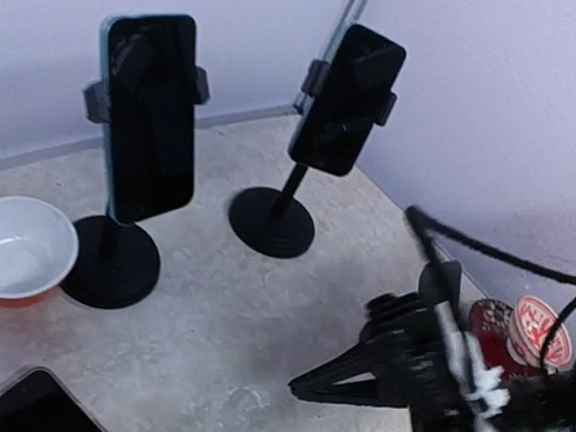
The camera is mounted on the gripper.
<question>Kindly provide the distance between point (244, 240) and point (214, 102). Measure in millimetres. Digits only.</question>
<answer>286</answer>
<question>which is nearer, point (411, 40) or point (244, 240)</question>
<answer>point (244, 240)</answer>
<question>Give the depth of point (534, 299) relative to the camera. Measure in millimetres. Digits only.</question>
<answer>590</answer>
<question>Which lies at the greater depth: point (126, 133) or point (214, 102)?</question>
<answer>point (214, 102)</answer>
